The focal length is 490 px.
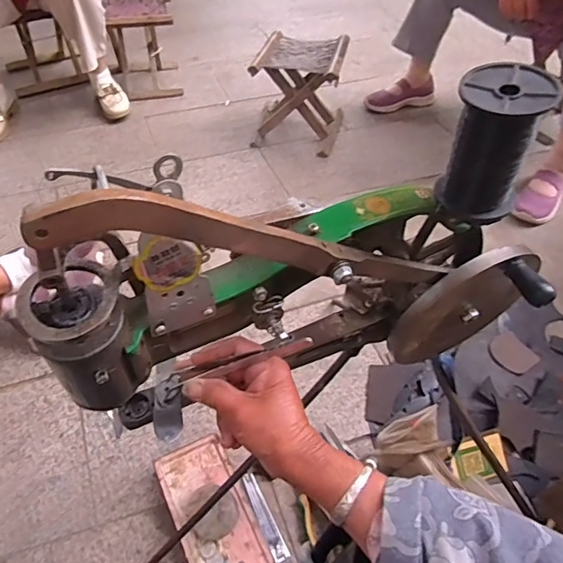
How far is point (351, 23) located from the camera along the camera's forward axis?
6.577ft

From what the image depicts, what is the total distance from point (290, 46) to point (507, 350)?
101.7 centimetres

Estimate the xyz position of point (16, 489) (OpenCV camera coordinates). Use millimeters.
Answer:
(-479, 374, 844)

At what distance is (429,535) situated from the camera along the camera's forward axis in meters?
0.33

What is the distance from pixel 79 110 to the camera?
1611mm

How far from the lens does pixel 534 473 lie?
891mm

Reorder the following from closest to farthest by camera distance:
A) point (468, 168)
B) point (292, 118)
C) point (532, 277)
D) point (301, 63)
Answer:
point (468, 168) → point (532, 277) → point (301, 63) → point (292, 118)

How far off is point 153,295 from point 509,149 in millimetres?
257

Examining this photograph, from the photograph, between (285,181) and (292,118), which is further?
(292,118)

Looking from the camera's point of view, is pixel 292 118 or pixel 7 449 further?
pixel 292 118

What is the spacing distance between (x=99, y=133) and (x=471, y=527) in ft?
4.93

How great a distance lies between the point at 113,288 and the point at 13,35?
1857mm

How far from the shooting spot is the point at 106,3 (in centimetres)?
152.8

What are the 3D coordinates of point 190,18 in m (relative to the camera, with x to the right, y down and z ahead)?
(-0.415, -1.187, 2.140)

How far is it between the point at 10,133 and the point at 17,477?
3.700ft

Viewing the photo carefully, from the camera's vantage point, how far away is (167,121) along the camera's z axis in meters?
1.58

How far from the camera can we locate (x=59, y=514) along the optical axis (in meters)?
0.83

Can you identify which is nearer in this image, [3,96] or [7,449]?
[7,449]

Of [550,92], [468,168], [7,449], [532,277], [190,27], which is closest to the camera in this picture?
[550,92]

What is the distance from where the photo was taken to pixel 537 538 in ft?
1.06

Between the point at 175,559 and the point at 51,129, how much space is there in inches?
52.58

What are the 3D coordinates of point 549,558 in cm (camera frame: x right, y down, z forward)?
(16.0, 16.7, 31.6)

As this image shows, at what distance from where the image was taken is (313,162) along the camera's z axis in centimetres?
144.1
